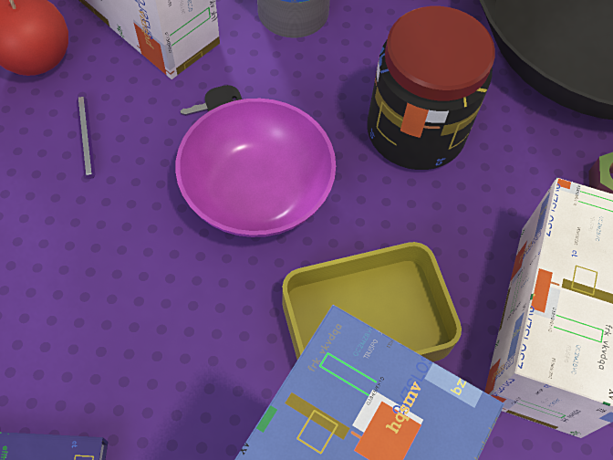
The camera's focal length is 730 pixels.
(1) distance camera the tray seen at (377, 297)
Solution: 49.3 cm
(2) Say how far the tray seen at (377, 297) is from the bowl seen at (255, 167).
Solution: 13.2 cm
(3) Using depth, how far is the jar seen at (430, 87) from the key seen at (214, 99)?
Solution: 18.2 cm
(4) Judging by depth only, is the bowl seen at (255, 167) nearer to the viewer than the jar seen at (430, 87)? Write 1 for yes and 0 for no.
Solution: 0
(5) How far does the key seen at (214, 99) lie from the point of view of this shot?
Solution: 56.2 cm
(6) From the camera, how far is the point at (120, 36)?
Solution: 58.9 cm
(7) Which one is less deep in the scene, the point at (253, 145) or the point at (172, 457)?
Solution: the point at (172, 457)
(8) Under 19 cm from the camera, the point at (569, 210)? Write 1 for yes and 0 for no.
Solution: 0
